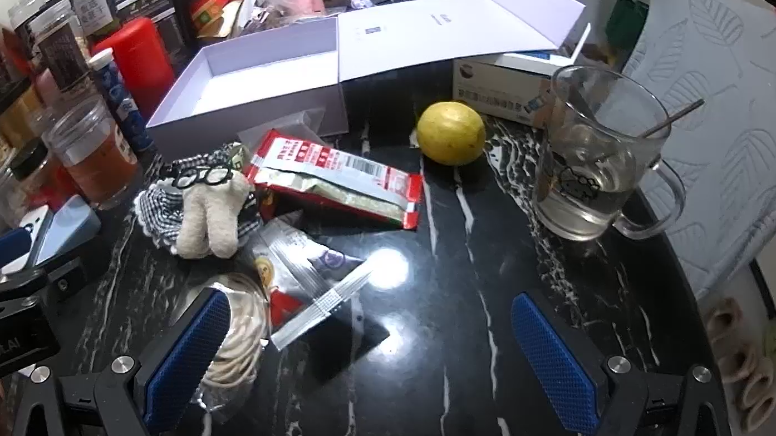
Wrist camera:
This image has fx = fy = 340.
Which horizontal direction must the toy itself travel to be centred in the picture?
right
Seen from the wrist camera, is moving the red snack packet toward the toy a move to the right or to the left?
left
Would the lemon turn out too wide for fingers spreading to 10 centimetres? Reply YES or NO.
NO
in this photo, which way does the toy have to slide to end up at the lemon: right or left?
right
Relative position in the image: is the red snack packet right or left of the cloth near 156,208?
right
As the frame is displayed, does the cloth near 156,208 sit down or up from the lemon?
down
